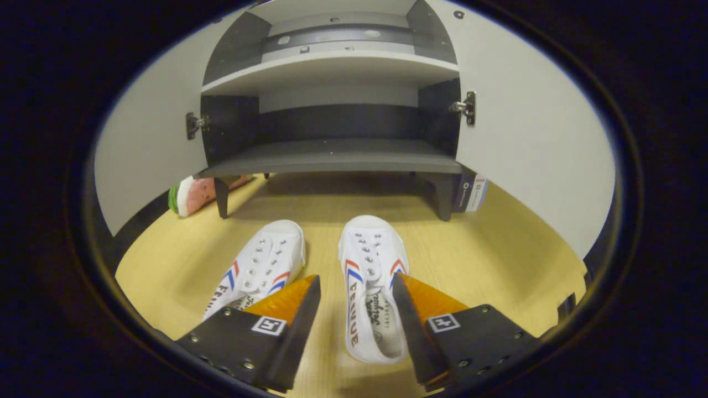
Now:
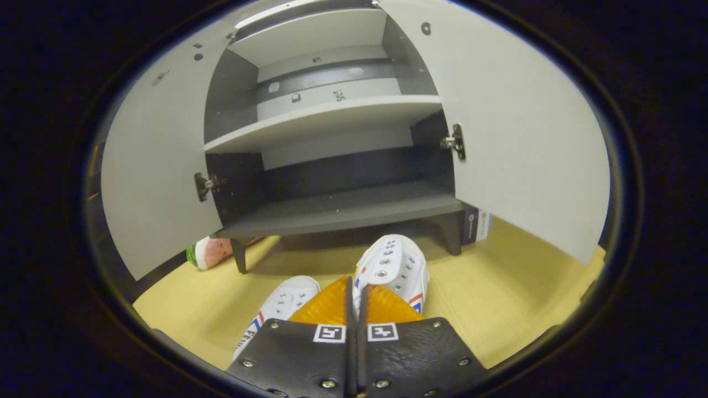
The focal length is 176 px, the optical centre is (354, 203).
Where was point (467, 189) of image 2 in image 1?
[470, 154]
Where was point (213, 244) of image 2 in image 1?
[197, 187]
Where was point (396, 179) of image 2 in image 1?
[394, 136]
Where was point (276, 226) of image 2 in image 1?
[263, 164]
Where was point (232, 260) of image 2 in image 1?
[214, 204]
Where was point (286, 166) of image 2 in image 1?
[283, 110]
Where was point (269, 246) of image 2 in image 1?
[254, 189]
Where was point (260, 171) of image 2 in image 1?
[255, 113]
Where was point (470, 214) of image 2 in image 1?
[466, 182]
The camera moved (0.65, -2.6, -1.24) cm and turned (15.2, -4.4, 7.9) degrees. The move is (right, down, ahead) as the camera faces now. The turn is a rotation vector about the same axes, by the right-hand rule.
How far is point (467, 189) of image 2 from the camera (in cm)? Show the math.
Same point in image 1: (470, 154)
Lens distortion: too large to triangulate
Estimated depth ≈ 22.6 cm
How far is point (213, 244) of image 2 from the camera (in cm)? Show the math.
Same point in image 1: (197, 187)
Lens distortion: too large to triangulate
Estimated depth ≈ 33.1 cm
